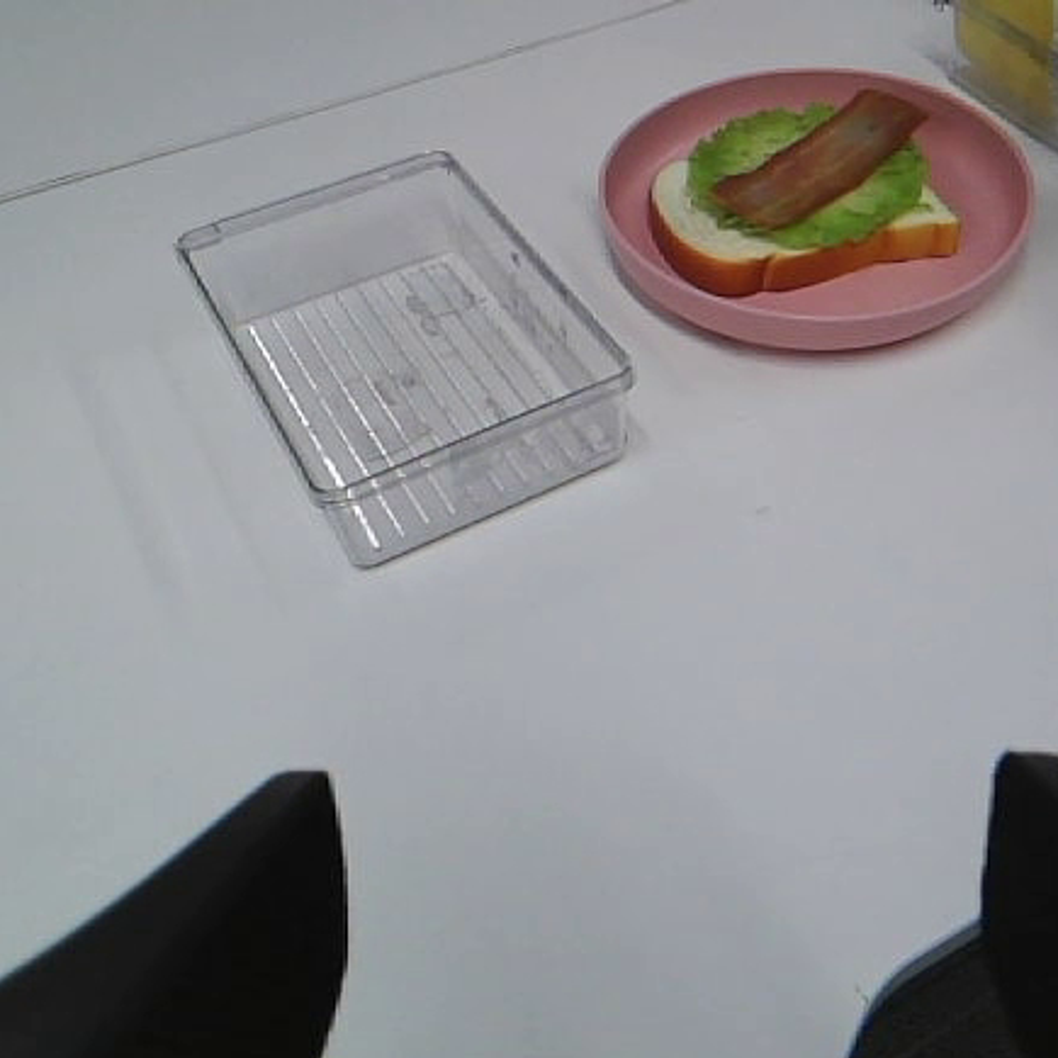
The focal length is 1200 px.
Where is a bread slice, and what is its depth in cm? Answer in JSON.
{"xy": [726, 261], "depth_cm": 55.7}
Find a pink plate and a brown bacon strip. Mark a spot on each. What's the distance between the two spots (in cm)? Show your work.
Pink plate: at (888, 302), depth ≈ 56.4 cm
Brown bacon strip: at (862, 134), depth ≈ 59.8 cm
Gap across the image ≈ 9.0 cm
Depth gap = 59.8 − 56.4 = 3.4 cm
Distance = √(gap across the image² + depth gap²) = √(9.0² + 3.4²) = 9.6 cm
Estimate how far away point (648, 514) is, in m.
0.48
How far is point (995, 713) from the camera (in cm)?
41.8
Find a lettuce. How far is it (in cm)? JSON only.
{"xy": [743, 144], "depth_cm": 61.1}
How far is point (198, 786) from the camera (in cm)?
40.8
